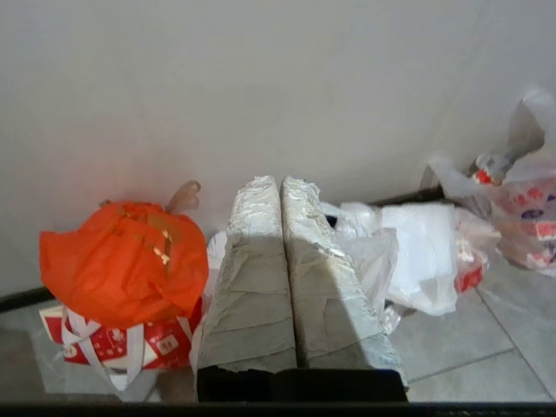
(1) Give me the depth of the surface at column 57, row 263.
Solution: 50.2 cm
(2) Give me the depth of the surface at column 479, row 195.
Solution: 84.4 cm
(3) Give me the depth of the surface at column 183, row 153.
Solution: 61.6 cm
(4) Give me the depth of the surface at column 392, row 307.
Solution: 74.4 cm
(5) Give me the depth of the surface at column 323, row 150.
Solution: 72.3 cm
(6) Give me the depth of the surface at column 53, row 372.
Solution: 70.1 cm
